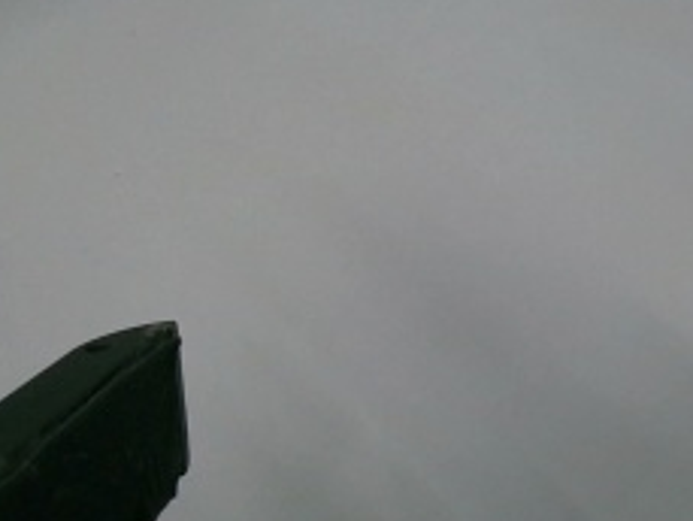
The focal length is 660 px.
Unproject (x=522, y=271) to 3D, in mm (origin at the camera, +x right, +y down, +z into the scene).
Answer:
(45, 3, 163)

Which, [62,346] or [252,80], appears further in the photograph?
[252,80]

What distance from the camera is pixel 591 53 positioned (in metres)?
0.213

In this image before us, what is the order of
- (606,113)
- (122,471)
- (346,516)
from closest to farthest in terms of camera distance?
(122,471), (346,516), (606,113)

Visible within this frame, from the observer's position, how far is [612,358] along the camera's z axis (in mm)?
144

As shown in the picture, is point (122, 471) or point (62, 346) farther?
point (62, 346)

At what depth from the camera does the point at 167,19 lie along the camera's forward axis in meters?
0.256

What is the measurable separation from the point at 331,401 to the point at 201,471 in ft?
0.102

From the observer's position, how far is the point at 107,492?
0.074 m

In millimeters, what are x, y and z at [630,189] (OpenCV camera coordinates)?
(79, -20, 174)

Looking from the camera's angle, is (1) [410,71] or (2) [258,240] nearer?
(2) [258,240]

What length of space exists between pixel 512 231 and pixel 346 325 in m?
0.051

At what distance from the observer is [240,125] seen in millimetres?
213

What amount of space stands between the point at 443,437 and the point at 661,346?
5.5 centimetres

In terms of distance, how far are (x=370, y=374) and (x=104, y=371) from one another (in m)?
0.081

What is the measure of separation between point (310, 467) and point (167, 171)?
4.14 inches

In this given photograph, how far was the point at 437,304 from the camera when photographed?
16.1cm

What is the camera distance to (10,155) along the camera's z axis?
0.219 m

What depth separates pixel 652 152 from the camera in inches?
7.15

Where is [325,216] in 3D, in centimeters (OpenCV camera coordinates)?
(-0.5, -1.2, 18.4)

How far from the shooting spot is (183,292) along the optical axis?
0.575 ft

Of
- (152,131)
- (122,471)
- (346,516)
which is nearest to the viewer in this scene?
(122,471)

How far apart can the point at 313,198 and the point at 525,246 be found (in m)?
0.061
